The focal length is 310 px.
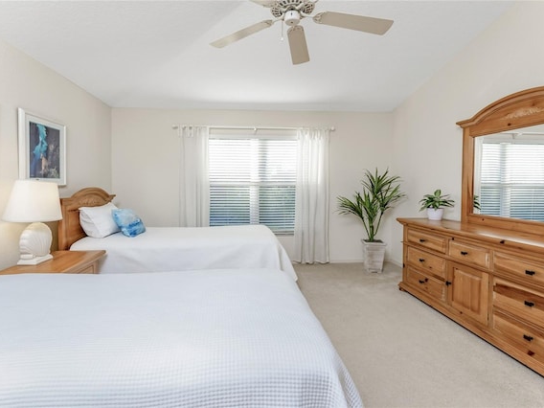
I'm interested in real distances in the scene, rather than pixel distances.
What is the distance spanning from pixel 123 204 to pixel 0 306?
3570 millimetres

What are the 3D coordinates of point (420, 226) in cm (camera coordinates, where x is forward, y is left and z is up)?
(327, -162, -24)

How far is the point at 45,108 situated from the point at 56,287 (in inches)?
84.4

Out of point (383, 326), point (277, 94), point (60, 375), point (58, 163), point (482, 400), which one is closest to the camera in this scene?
point (60, 375)

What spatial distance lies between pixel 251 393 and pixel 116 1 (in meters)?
2.85

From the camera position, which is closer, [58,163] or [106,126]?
[58,163]

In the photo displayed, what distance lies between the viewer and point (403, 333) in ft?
8.48

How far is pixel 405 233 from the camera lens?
362cm

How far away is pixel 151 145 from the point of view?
4.75m

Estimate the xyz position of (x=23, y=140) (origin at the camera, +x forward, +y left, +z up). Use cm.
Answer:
(266, 206, 53)

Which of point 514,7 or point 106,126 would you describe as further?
point 106,126

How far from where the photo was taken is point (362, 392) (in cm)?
186

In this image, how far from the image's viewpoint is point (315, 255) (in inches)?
193

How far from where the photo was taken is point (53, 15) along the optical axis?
2.40 meters

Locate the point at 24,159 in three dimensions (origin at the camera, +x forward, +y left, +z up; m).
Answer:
(2.70, 2.08, 0.38)

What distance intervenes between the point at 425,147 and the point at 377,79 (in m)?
1.14

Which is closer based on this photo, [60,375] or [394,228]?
[60,375]

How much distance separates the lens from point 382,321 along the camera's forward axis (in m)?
2.82

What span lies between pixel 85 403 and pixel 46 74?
318 centimetres

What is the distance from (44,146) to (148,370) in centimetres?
287

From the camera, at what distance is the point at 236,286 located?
1679mm

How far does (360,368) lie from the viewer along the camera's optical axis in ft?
6.89

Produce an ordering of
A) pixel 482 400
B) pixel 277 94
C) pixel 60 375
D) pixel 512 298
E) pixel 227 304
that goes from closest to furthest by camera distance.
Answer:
pixel 60 375, pixel 227 304, pixel 482 400, pixel 512 298, pixel 277 94
